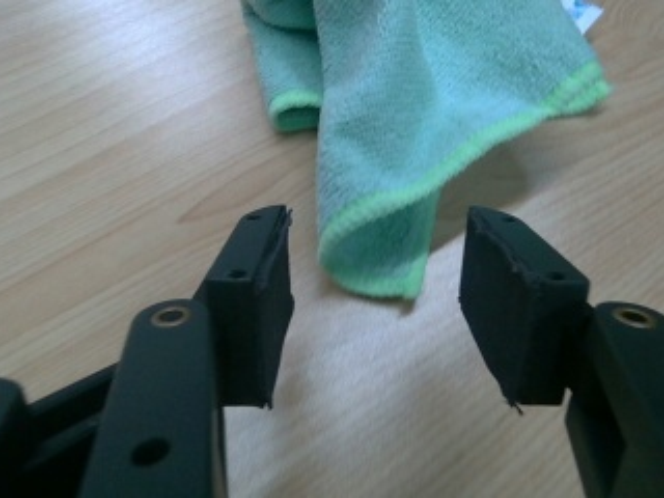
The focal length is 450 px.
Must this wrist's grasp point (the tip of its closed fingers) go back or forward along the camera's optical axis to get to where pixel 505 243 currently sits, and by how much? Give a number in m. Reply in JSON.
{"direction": "back", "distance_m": 0.024}

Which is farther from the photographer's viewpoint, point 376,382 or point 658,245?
point 658,245

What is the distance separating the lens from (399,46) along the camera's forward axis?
0.142 m

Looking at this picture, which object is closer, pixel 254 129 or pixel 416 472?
pixel 416 472

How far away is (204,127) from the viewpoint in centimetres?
18.1

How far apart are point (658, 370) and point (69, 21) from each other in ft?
0.852

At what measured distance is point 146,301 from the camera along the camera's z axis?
14.4 cm

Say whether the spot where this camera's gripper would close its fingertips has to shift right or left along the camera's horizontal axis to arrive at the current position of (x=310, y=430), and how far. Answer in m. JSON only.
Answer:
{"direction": "left", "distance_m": 0.020}

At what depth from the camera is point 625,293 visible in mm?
144

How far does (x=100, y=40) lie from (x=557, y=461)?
0.243m

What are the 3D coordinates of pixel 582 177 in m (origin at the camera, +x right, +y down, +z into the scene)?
(0.096, -0.027, 0.168)

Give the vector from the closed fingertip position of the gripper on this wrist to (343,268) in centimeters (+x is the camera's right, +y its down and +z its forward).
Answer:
(-1.0, 0.4, 3.1)

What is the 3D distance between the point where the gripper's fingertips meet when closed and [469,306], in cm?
2.3

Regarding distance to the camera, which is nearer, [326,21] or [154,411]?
[154,411]

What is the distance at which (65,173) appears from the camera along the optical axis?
6.68 inches

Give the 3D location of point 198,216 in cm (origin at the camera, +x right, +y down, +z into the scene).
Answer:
(-4.7, -1.1, 16.0)

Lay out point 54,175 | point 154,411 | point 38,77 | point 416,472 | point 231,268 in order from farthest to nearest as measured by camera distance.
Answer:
point 38,77 > point 54,175 > point 416,472 > point 231,268 > point 154,411

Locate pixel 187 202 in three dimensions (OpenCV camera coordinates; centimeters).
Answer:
(-5.1, -1.7, 16.3)

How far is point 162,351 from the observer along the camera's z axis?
0.068 meters

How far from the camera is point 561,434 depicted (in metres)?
0.123

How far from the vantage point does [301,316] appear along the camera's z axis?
0.141 meters

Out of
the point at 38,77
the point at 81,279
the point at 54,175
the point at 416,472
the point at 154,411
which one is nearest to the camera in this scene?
the point at 154,411

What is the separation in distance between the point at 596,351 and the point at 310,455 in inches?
3.18

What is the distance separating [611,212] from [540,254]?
0.101m

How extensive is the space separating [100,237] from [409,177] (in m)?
0.106

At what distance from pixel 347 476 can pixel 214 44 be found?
0.186 m

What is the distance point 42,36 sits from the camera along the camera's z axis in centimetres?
20.9
